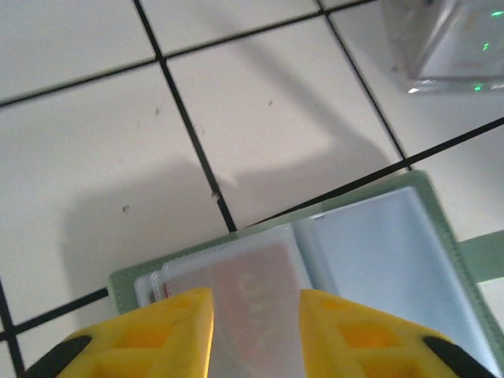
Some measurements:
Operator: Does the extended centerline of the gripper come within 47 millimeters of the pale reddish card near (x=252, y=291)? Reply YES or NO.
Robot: YES
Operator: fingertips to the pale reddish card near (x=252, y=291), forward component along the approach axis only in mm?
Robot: Roughly 36 millimeters
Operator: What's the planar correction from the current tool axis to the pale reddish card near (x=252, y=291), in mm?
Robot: 1 millimeter to the left, 30 millimeters down
